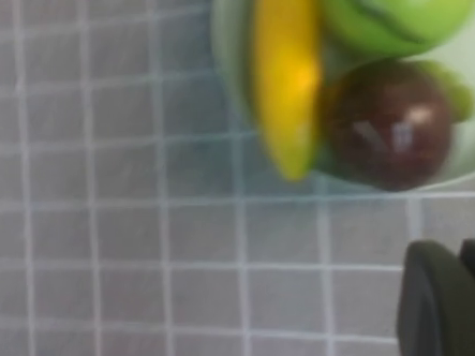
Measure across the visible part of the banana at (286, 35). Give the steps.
Actual size: about 3.9 cm
Endpoints: (251, 30), (320, 41)
Apparent size = sqrt((320 - 251)^2 + (41 - 30)^2) = 70 px
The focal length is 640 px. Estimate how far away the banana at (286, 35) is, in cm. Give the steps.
Distance = focal length * actual size / apparent size = 640 * 3.9 / 70 = 35.7 cm
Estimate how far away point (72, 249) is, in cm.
43.3
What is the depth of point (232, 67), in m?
0.378
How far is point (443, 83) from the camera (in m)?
0.318
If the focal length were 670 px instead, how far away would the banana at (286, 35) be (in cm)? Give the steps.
Distance = focal length * actual size / apparent size = 670 * 3.9 / 70 = 37.3 cm
